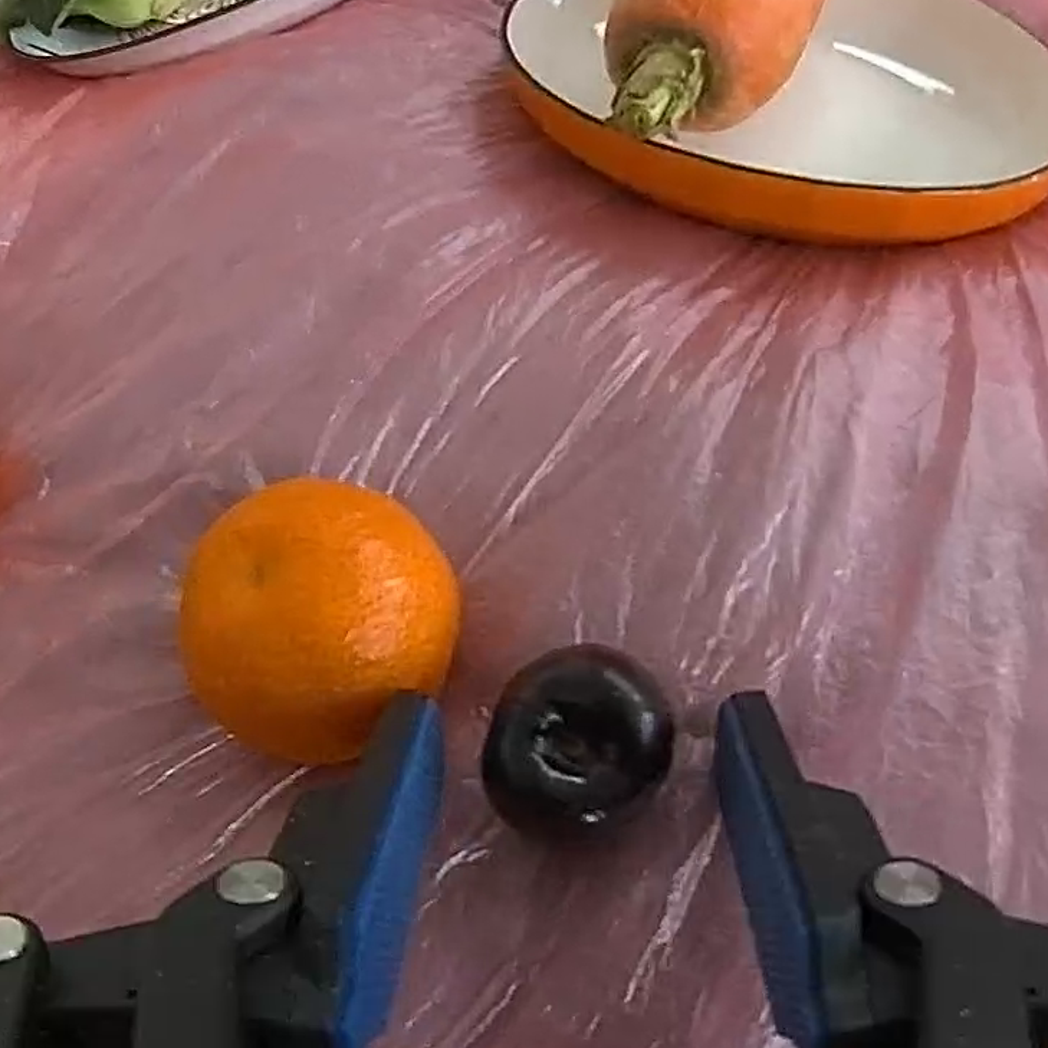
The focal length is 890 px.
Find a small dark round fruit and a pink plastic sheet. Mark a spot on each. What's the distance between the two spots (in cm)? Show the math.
Small dark round fruit: at (584, 725), depth ≈ 10.6 cm
Pink plastic sheet: at (1038, 511), depth ≈ 14.1 cm
Offset in the image plane ≈ 8.4 cm
Depth offset = 14.1 − 10.6 = 3.5 cm
Straight-line distance = √(offset in the image plane² + depth offset²) = √(8.4² + 3.5²) = 9.1 cm
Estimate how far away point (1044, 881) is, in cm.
10.6
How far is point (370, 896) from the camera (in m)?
0.08
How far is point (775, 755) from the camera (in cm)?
10.0
